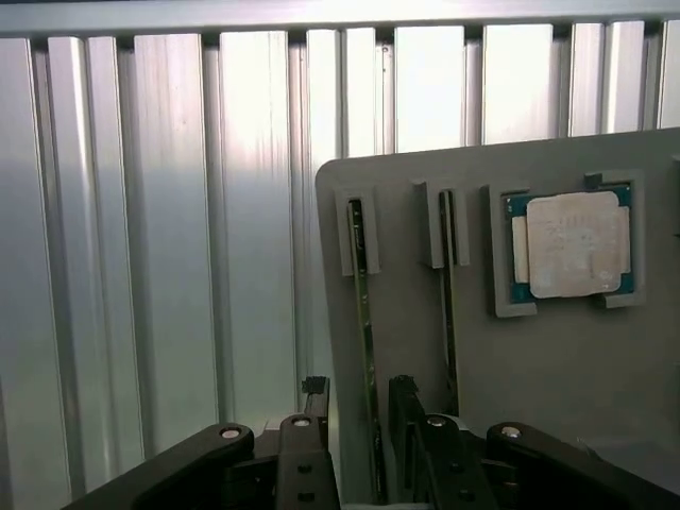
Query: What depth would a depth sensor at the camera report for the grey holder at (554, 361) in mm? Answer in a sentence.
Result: The depth of the grey holder at (554, 361) is 192 mm.
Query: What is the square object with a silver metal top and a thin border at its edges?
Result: A computer processor
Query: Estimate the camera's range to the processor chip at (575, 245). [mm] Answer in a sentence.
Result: Measured from the camera, the processor chip at (575, 245) is 174 mm away.
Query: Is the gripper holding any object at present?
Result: No, the gripper's fingers are open and nothing is held between them.
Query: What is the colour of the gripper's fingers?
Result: Black
